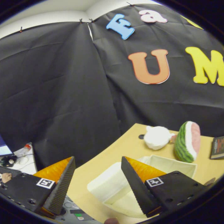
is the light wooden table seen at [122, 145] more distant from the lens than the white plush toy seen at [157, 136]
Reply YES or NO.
YES
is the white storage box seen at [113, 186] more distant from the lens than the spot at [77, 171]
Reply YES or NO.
NO
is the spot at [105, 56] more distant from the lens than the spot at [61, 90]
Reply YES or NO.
YES
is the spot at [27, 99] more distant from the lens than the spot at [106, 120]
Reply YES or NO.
NO
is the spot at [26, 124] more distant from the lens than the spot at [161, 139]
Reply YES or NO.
YES
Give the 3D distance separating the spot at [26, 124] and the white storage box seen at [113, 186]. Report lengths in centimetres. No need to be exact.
Approx. 82 cm
